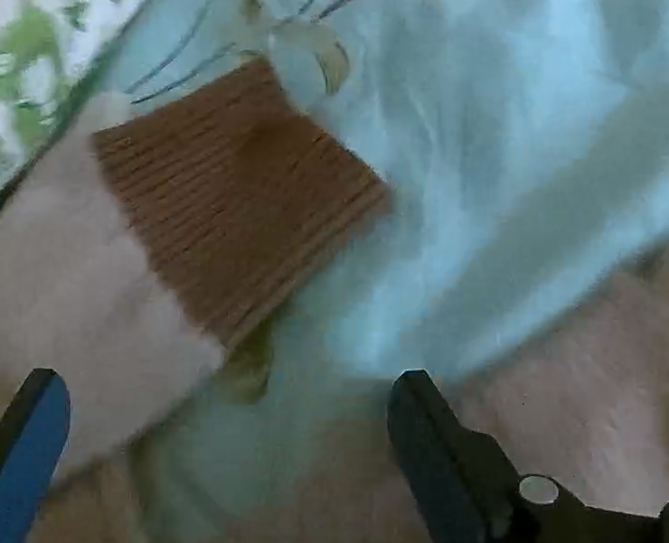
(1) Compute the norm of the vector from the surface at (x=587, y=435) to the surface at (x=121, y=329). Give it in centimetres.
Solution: Around 12.0 cm.
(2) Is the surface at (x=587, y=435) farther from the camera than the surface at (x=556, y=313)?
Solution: Nope.
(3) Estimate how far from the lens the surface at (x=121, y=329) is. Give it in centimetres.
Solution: Around 14.3 cm.
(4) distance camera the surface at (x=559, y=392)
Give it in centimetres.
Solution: Around 11.7 cm.
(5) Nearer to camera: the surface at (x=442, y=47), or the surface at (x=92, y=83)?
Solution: The surface at (x=442, y=47).
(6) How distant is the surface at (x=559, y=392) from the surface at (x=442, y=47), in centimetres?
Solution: Around 11.3 cm.
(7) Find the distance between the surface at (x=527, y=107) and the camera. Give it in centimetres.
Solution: Around 15.8 cm.
